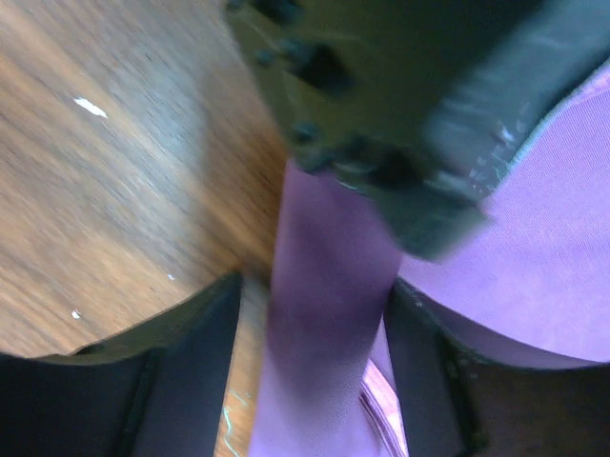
I'd like the distance from the camera to point [62, 131].
Close to 4.8 inches.
Estimate the camera's range to point [562, 158].
Looks like 5.2 inches.
Judging from the image, how far is point [358, 232] from point [213, 436]?
Estimated: 2.9 inches.
Point [21, 254] is how far from the camera?
5.6 inches, roughly.
Distance from camera: which is greater, point [358, 232] or point [137, 280]?
The farther one is point [137, 280].
Between point [62, 131] and point [562, 158], what's the distance?
Estimated: 6.8 inches.
Is point [213, 436] less than 1.9 inches away from where the picture was taken? (Y/N)
N
depth of point [136, 35]
It's roughly 4.3 inches from the lens.
